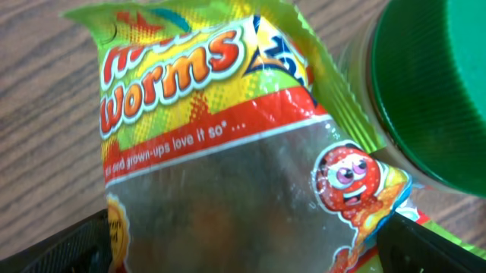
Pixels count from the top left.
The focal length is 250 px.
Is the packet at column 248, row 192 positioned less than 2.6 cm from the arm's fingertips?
no
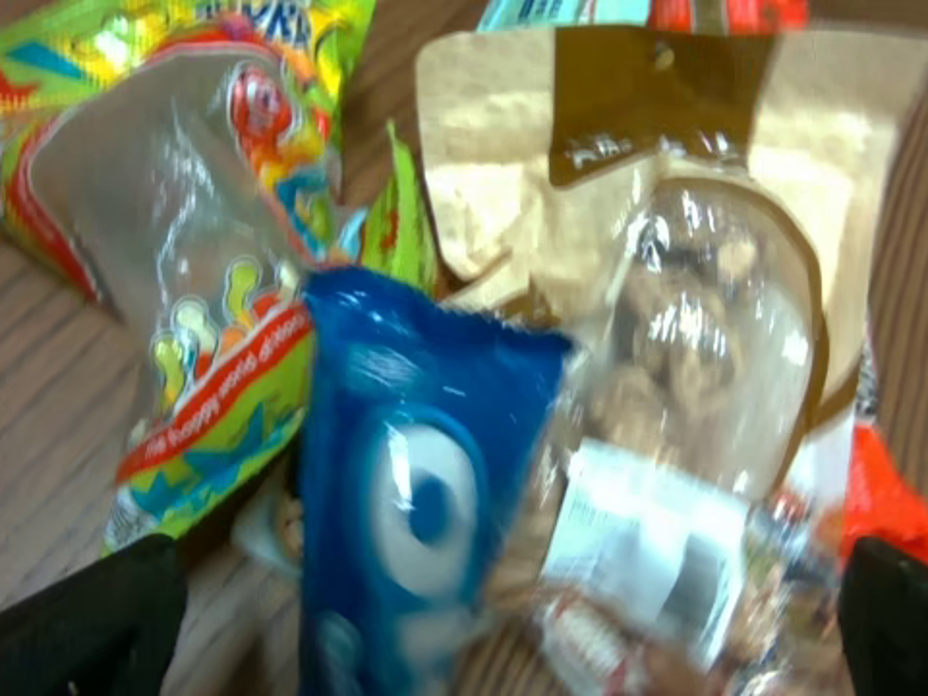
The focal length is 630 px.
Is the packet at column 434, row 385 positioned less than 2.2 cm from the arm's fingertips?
no
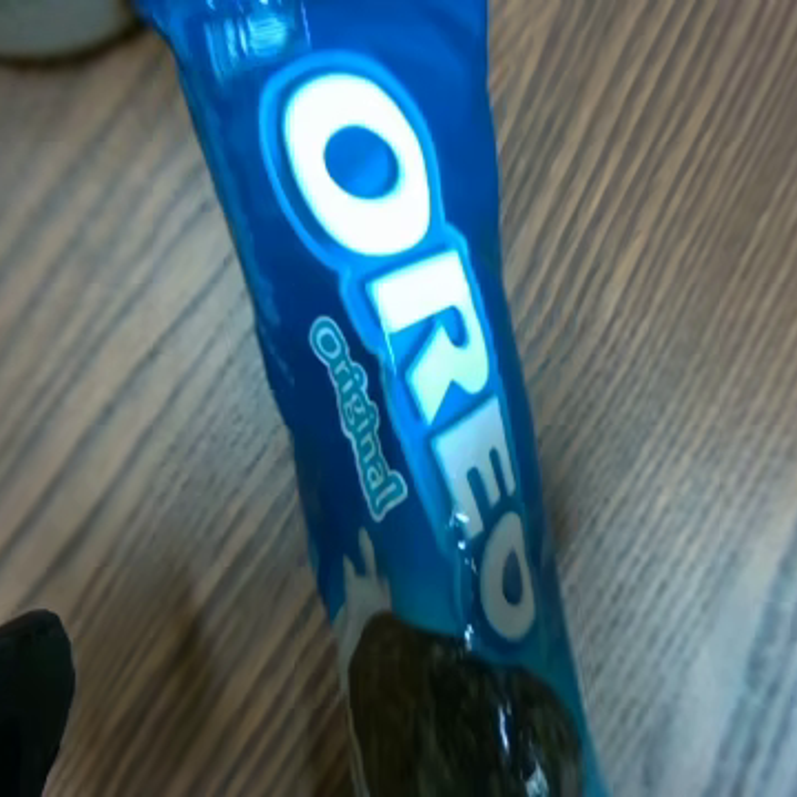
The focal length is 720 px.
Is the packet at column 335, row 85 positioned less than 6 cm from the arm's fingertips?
no
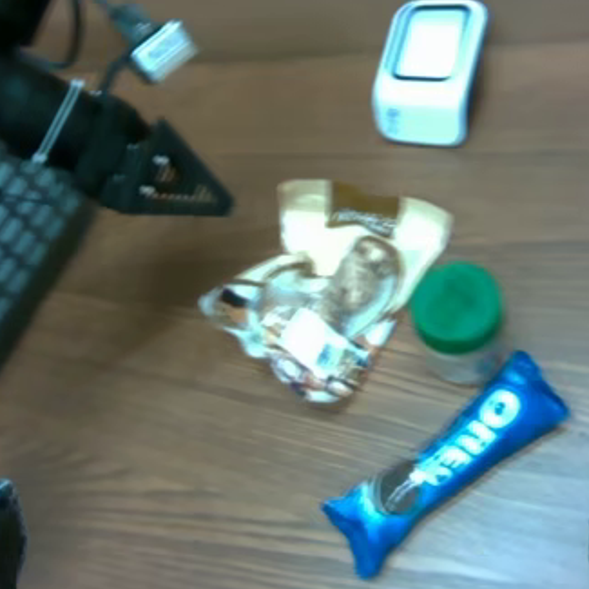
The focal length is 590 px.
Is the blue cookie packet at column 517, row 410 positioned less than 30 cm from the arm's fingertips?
no
